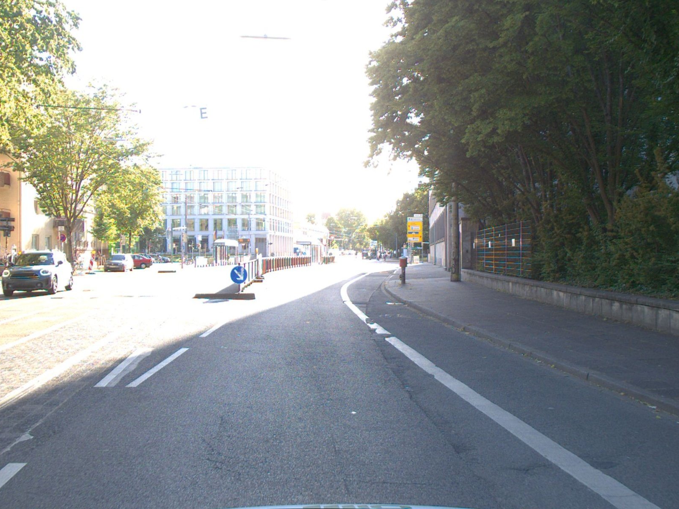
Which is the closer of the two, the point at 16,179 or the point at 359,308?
the point at 359,308

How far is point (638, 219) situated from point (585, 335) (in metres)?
3.77

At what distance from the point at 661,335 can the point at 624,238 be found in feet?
14.0

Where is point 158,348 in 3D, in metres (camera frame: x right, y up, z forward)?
(-2.91, -1.43, 10.97)

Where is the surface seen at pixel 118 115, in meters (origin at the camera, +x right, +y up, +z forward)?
(-15.84, 9.49, 48.67)

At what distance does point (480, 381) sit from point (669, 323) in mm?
5850

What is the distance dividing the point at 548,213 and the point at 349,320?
34.4 feet

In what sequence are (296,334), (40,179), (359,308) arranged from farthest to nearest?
(40,179) > (359,308) > (296,334)

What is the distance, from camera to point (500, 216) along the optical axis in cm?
2812

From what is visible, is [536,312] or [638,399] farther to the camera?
[536,312]

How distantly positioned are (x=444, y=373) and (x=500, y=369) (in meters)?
0.93

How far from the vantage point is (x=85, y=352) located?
1036 cm

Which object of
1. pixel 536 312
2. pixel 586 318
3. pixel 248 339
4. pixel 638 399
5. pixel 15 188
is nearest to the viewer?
pixel 638 399

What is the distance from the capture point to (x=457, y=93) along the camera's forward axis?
1590cm

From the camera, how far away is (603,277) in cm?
1772

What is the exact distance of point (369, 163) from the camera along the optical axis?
2671cm

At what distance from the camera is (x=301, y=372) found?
9066 mm

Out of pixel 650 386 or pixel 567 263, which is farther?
pixel 567 263

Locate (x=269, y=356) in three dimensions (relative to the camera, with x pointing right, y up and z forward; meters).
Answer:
(-1.06, -1.48, 10.40)

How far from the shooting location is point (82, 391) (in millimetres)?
7284

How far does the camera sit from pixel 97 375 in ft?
27.8

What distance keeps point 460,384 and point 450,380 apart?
306mm

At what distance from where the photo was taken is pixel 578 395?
7829 millimetres
